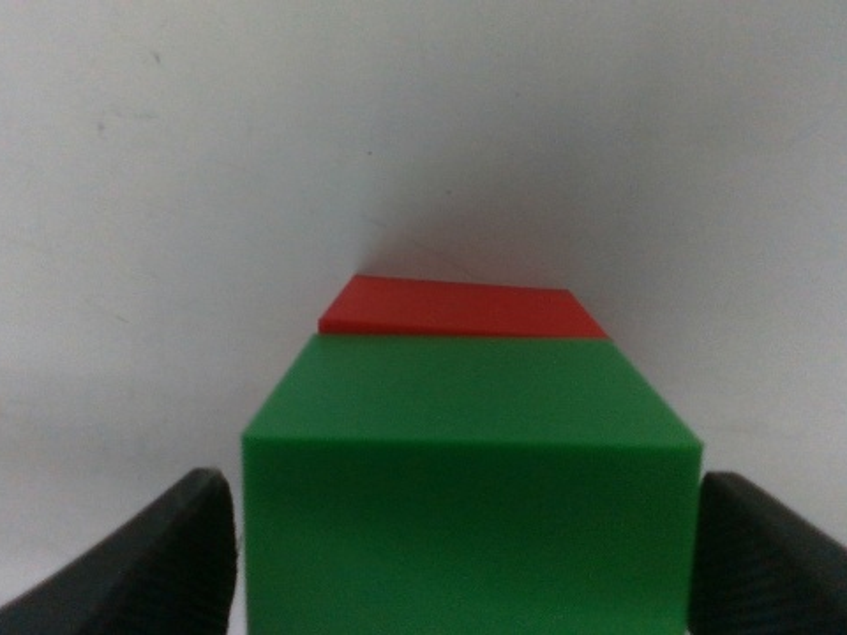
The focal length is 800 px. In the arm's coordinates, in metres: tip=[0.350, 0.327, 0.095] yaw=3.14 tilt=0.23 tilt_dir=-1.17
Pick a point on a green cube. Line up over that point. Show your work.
Green cube: at (466, 477)
Going straight down, the gripper lands at: (459, 528)
Offset right in the picture ≈ 0.002 m
Offset up in the picture ≈ 0.013 m
Picture right, in the arm's axes = (cos(yaw), sin(yaw)) = (cos(3.14), sin(3.14)) = (-1.000, 0.002)
Picture up, in the arm's axes = (-sin(yaw), cos(yaw)) = (-0.002, -1.000)
Move = offset right * picture right + offset up * picture up = 0.002 * (-1.000, 0.002) + 0.013 * (-0.002, -1.000) = (-0.002, -0.013) m
Target = tip + move = (0.350, 0.327) + (-0.002, -0.013) = (0.348, 0.314) m
Distance to move = sqrt((-0.002)^2 + (-0.013)^2) = 0.013 m
Lined up before the move (within 0.02 m)? 0.013 < 0.02, so yes
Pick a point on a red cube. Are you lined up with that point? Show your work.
Red cube: at (459, 307)
Going straight down, the gripper lands at: (459, 528)
Offset right in the picture ≈ -0.002 m
Offset up in the picture ≈ 0.026 m
Picture right, in the arm's axes = (cos(yaw), sin(yaw)) = (cos(3.14), sin(3.14)) = (-1.000, 0.002)
Picture up, in the arm's axes = (-sin(yaw), cos(yaw)) = (-0.002, -1.000)
Move = offset right * picture right + offset up * picture up = -0.002 * (-1.000, 0.002) + 0.026 * (-0.002, -1.000) = (0.002, -0.026) m
Target = tip + move = (0.350, 0.327) + (0.002, -0.026) = (0.352, 0.301) m
Distance to move = sqrt(0.002^2 + (-0.026)^2) = 0.026 m
Lined up (within 0.02 m)? 0.026 >= 0.02, so no
